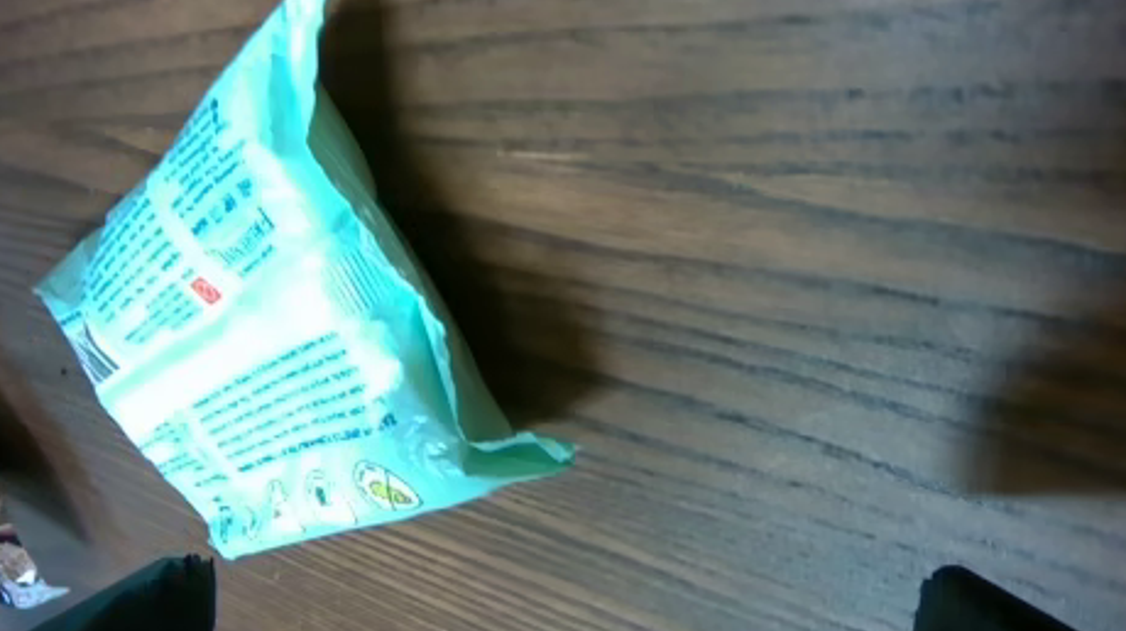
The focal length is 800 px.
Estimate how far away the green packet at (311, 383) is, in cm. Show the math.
True size ≈ 7.2 cm
Edges: (179, 135), (385, 521)
Size in pixels = sqrt((385 - 179)^2 + (521 - 135)^2) = 438 px
Distance = focal length * true size / size in pixels = 800 * 7.2 / 438 = 13.2 cm
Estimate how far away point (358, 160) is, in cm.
11.8
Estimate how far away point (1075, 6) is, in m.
0.08
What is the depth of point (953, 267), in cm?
9.4
